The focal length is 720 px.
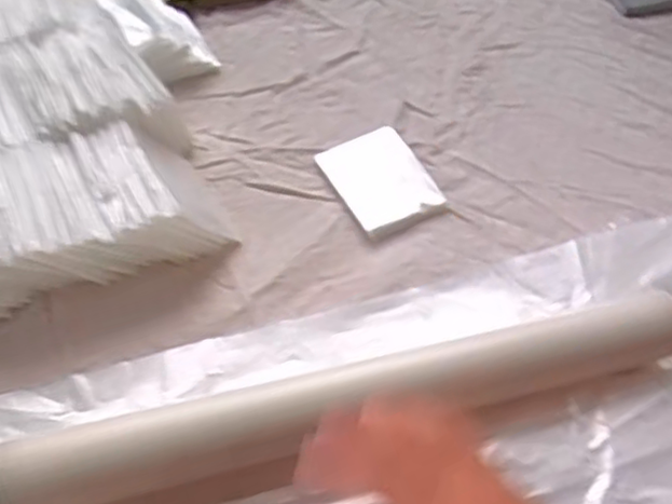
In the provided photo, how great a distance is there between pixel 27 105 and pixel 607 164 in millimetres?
401

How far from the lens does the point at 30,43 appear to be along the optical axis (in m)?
0.494

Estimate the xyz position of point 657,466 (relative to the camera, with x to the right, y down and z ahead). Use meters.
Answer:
(0.171, 0.114, 0.373)

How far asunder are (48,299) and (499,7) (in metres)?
0.455

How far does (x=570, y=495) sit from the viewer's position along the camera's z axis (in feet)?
1.190

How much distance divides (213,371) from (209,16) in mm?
349

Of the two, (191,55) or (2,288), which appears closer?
(2,288)

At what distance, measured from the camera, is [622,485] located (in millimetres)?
367

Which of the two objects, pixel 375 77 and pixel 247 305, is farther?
pixel 375 77

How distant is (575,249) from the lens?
0.454 m

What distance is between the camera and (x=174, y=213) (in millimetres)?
426

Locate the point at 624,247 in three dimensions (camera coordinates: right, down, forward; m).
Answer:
(0.188, -0.003, 0.460)

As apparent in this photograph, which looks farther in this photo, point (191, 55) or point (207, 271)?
point (191, 55)

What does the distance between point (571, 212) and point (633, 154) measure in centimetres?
8.8

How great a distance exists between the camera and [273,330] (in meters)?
0.423

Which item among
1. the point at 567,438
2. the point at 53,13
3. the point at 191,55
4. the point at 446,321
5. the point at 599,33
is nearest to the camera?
the point at 567,438

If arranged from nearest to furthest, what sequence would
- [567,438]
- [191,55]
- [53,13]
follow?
[567,438], [53,13], [191,55]

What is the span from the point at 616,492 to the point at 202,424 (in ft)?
0.701

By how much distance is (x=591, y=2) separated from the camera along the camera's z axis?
0.659 metres

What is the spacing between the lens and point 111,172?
44.2 cm

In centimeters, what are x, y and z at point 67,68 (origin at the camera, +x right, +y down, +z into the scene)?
(-17.4, -11.9, 48.0)

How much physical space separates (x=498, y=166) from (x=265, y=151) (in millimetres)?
171

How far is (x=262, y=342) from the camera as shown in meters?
0.417
